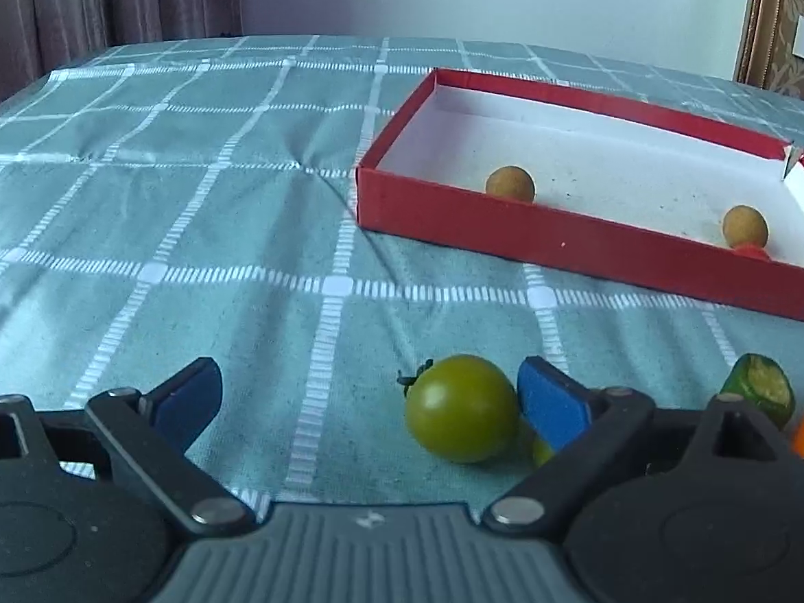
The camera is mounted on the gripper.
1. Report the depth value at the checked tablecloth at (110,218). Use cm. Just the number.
26.4
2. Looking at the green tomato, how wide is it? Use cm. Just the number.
3.4
